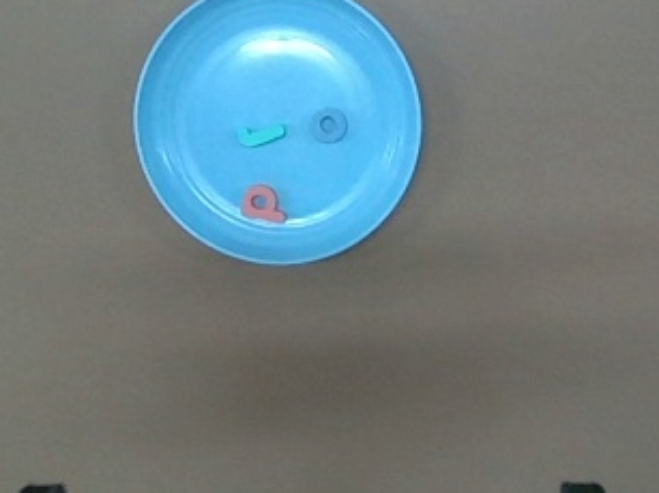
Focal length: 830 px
Has the spot at column 584, row 208 got more than 40 cm of space between it and the camera?
A) No
B) Yes
=> B
What's the camera's distance to the spot at column 507, row 320?
A) 33.1 cm
B) 114.4 cm
C) 61.5 cm
D) 17.8 cm
=> C
camera to the spot at column 256, row 80 distance pls
A) 26.5 cm
B) 57.9 cm
C) 126.5 cm
=> B
depth from camera for the spot at column 262, row 35
A) 57.2 cm
B) 112.4 cm
=> A
How far off is the spot at column 464, row 11 from whoever took this picture?
A) 79.3 cm
B) 111.1 cm
C) 56.6 cm
D) 155.7 cm
=> C
So how far is the spot at column 507, row 320 from the spot at column 602, row 468?
A) 30.2 cm
B) 14.0 cm
=> B
Report the depth value at the spot at column 602, row 468.
A) 13.5 cm
B) 63.9 cm
C) 29.4 cm
=> B
Compute the norm of the vector from the spot at column 584, row 208 to the spot at column 464, row 11.
A) 16.6 cm
B) 9.9 cm
=> A
